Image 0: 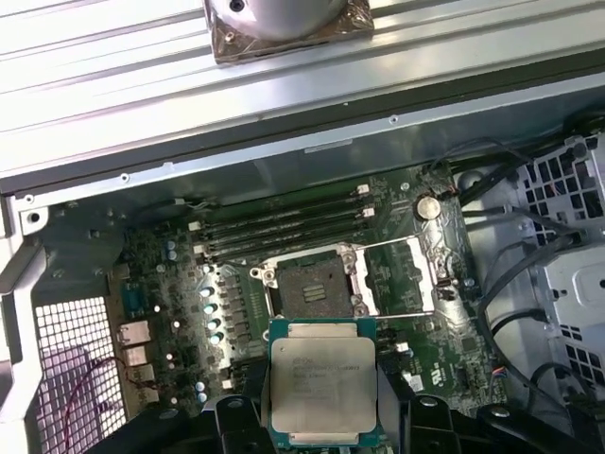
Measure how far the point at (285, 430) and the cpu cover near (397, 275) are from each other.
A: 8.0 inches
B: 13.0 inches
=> A
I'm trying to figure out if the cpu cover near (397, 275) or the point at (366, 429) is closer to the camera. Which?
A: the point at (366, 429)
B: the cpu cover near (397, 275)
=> A
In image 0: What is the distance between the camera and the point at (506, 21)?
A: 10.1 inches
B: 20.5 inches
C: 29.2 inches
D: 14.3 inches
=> D
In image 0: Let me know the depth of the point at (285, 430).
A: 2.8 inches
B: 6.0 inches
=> B
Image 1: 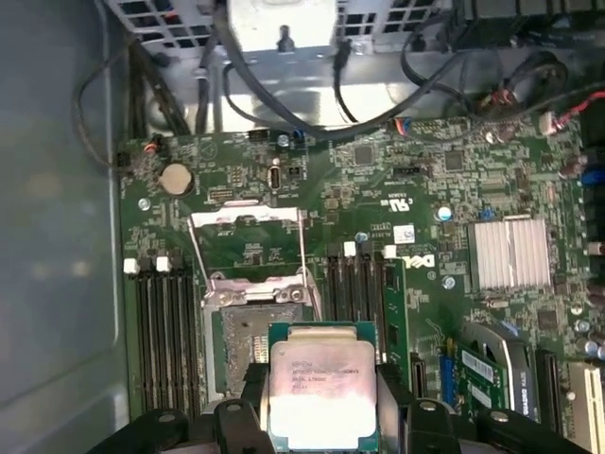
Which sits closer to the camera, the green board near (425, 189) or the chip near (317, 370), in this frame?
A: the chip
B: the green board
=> A
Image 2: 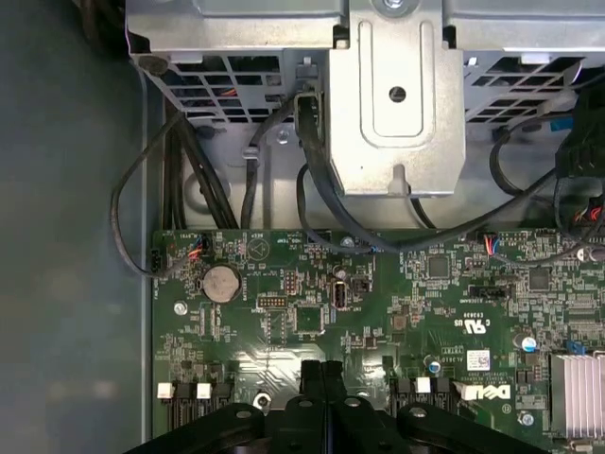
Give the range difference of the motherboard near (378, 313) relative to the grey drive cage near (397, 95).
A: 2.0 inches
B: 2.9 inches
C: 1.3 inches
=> B
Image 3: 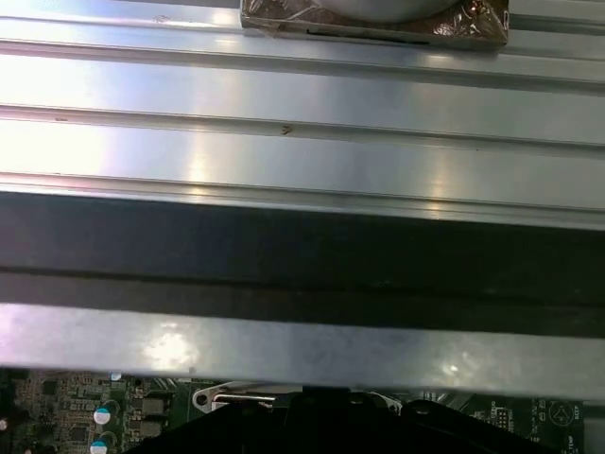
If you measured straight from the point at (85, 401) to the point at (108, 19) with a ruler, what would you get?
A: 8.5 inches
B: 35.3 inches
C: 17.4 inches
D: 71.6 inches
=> A
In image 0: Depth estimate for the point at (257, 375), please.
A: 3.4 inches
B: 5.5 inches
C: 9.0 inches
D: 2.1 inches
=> B
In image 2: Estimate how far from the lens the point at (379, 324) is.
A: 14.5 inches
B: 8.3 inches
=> B
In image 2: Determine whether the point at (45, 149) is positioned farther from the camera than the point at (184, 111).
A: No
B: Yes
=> A
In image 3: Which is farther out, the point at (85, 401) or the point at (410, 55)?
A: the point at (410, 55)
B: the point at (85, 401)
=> A
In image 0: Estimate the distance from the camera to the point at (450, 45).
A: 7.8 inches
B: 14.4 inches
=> B
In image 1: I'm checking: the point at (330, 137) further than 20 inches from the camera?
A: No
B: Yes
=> A
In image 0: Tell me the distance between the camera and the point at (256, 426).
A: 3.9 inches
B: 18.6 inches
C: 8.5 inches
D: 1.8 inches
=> A
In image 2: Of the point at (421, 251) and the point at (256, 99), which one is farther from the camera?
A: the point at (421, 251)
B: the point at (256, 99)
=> A
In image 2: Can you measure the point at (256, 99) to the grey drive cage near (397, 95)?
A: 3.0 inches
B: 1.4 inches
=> A
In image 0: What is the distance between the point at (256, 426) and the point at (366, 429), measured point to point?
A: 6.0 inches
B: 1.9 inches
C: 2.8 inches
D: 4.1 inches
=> C
